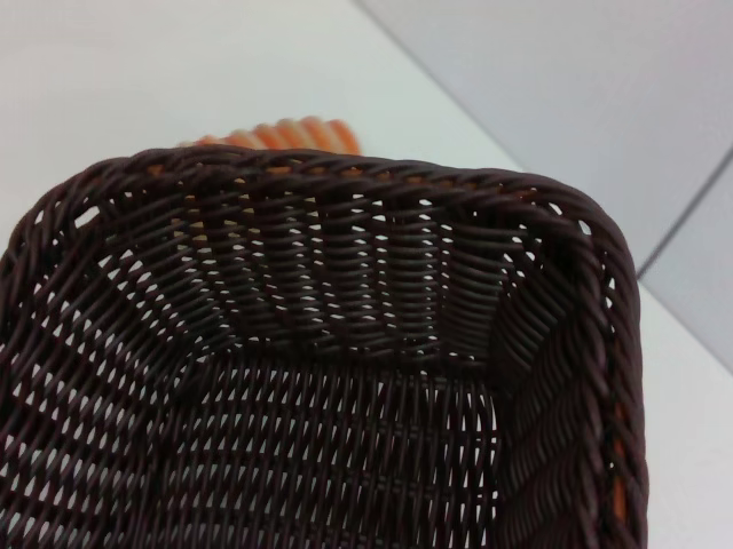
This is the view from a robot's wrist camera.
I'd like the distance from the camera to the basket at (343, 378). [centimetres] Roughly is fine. about 36 centimetres
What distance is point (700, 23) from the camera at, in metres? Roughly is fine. about 0.36 metres
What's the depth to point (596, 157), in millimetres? about 450 millimetres
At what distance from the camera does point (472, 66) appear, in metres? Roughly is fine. about 0.52 metres
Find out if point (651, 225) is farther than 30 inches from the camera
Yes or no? no
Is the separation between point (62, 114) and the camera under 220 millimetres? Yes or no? no
